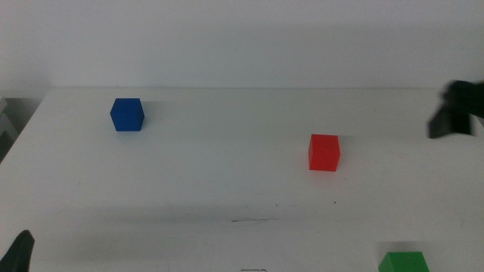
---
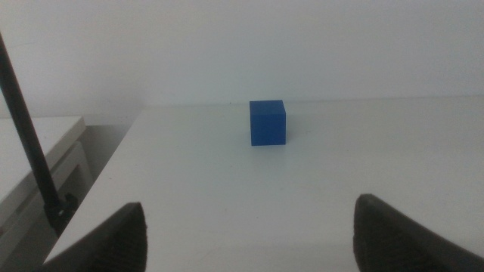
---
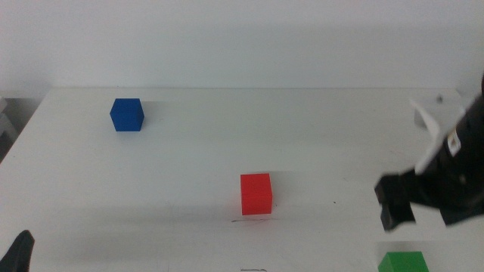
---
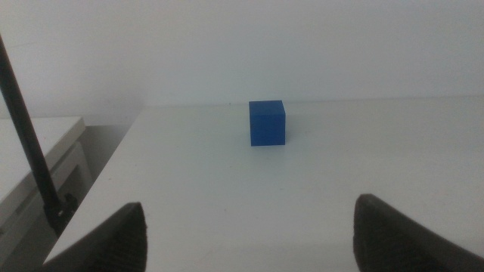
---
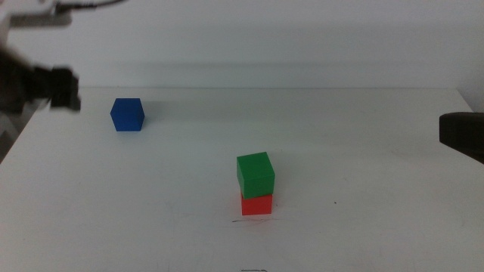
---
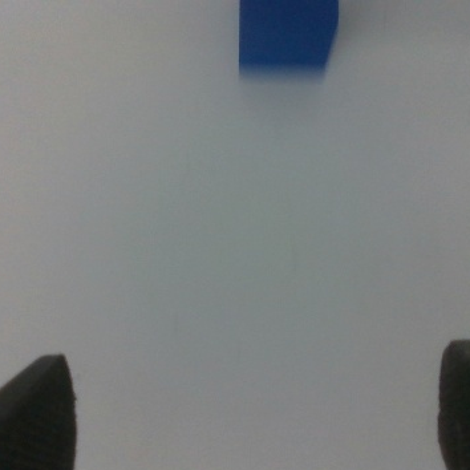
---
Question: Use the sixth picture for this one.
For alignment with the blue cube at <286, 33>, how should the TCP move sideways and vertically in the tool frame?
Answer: Slide 18 millimetres right and 55 millimetres up.

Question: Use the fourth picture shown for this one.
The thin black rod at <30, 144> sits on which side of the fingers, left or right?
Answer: Left for the thin black rod at <30, 144>.

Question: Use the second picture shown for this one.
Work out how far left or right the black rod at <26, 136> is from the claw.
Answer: Around 286 millimetres left.

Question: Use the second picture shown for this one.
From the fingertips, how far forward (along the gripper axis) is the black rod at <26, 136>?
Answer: Something like 324 millimetres.

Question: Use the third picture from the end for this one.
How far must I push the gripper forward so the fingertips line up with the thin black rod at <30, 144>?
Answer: 326 millimetres from the fingertips.

